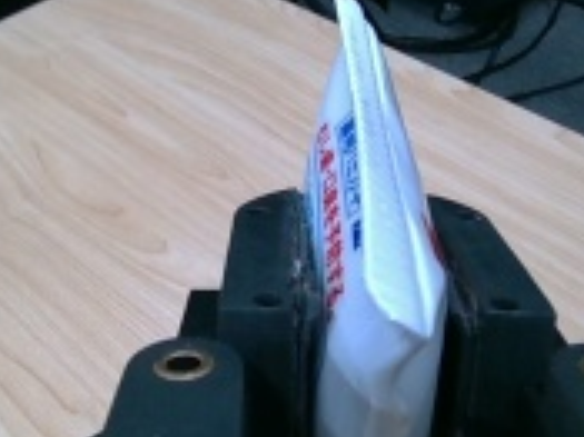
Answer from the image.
(1) The spot at (x=188, y=121) or the spot at (x=71, y=341), farther from camera?
Solution: The spot at (x=188, y=121)
(2) At what distance from the camera does the spot at (x=295, y=88) appear?
Solution: 50.2 centimeters
(3) distance from camera to the spot at (x=111, y=128)?
Solution: 48.0 centimeters
(4) Let me know the depth of the spot at (x=472, y=231).
Solution: 9.6 centimeters
(5) Q: distance between the spot at (x=345, y=408) and the spot at (x=472, y=231)?
Solution: 3.1 centimeters
(6) How far do you reckon the spot at (x=71, y=341) is from the spot at (x=188, y=121)?
Solution: 17.9 centimeters
